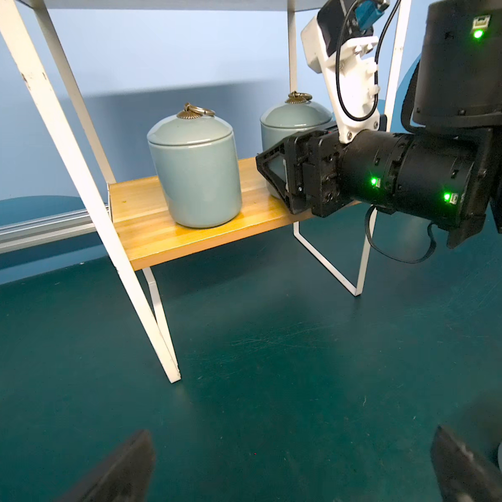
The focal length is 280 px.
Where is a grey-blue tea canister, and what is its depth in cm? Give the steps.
Pixel: (192, 140)
Edges: (158, 176), (236, 155)
Size in pixels = √((236 - 158)² + (176 - 155)²) = 81 px
Physical size ≈ 7.1 cm
Distance = focal length · physical size / size in pixels = 280 · 7.1 / 81 = 24.5 cm
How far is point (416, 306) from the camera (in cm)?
39.9
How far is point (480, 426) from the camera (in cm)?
28.3
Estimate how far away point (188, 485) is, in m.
0.250
